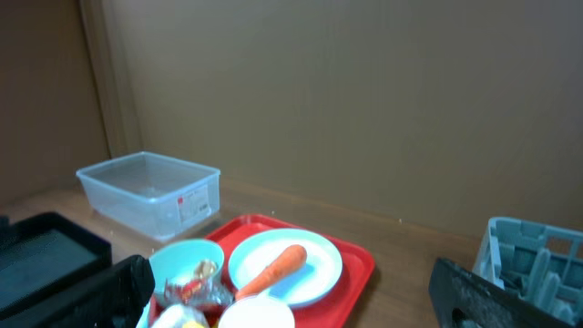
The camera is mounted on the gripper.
Q1. my fingertips and the smooth orange carrot, less than 200 mm apart? Return a boolean.
A1. false

Q2. how far do my fingers have to go to hit the red tray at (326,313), each way
A2. right: 51 mm, then down: 286 mm, then forward: 211 mm

